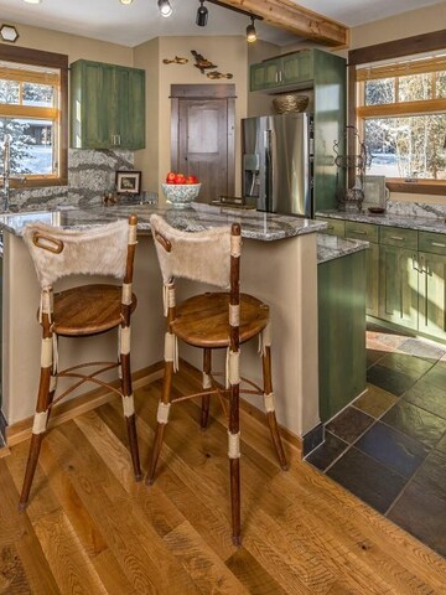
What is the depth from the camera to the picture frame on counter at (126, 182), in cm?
519.5
